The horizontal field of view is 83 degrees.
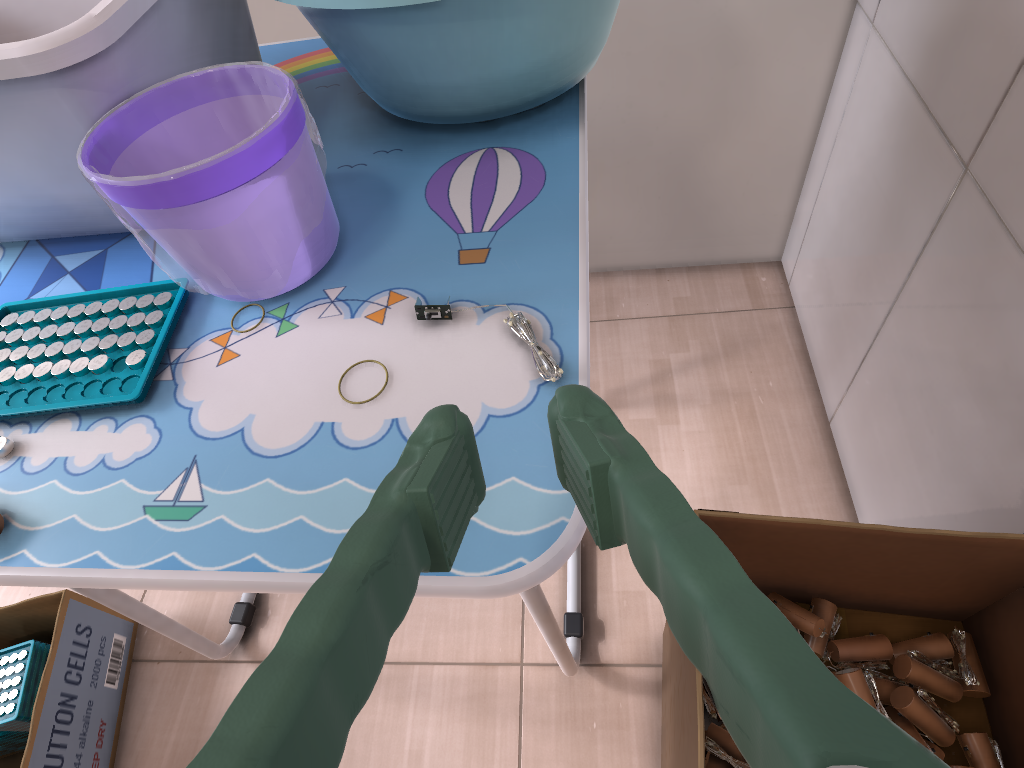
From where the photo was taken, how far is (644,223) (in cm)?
108.0

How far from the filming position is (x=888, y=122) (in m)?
0.694

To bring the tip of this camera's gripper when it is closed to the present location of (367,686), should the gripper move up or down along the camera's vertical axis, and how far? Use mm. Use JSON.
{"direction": "down", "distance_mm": 39}

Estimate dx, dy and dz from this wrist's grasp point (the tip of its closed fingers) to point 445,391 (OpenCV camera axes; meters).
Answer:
(-0.035, -0.014, 0.122)

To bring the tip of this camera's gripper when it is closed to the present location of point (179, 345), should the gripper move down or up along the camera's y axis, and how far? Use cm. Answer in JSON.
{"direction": "up", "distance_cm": 4.1}

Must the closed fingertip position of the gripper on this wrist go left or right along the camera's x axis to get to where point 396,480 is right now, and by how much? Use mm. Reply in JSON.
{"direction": "left", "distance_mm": 30}

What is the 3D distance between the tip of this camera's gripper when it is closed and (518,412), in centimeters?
10.7

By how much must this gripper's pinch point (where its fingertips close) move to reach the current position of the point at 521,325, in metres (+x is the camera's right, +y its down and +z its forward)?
(0.004, -0.049, 0.132)

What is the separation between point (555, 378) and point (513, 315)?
0.159 ft

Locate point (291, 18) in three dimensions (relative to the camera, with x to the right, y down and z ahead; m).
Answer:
(-0.316, -0.524, 0.834)

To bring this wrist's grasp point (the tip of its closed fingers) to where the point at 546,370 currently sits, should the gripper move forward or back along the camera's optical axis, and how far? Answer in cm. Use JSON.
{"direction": "forward", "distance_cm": 11.4}

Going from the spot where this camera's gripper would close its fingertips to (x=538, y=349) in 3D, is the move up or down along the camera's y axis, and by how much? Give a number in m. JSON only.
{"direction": "up", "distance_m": 0.036}

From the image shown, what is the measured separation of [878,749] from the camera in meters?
0.067

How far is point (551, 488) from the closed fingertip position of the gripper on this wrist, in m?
0.087

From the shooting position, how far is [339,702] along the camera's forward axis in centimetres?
10.2

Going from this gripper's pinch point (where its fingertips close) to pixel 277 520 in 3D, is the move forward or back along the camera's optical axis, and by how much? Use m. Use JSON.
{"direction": "forward", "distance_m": 0.092}

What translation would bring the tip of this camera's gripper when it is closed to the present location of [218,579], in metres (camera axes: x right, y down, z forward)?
(-0.129, 0.067, 0.078)

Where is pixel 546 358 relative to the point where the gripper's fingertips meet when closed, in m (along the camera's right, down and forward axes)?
(0.016, -0.031, 0.120)
